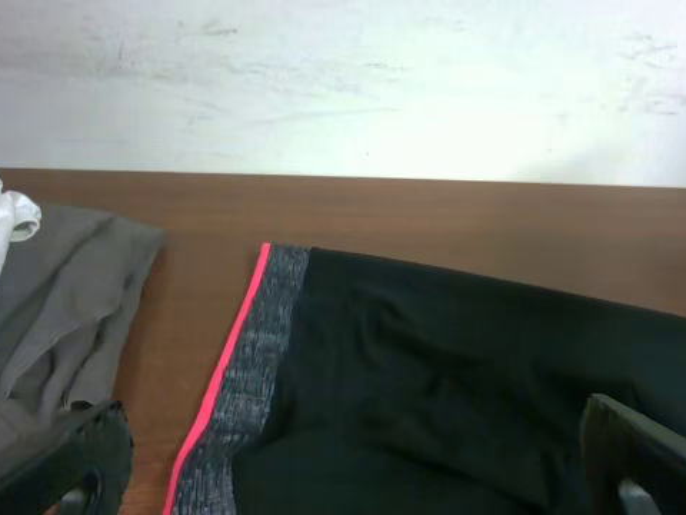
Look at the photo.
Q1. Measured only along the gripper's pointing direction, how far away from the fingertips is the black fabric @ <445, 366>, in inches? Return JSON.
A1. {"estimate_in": 8.1}

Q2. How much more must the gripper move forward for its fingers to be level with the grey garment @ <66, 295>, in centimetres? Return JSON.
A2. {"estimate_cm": 19.0}

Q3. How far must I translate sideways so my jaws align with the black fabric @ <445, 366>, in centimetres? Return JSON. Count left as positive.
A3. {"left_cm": -6.5}

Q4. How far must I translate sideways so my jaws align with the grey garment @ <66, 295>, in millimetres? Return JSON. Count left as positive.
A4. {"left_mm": 192}

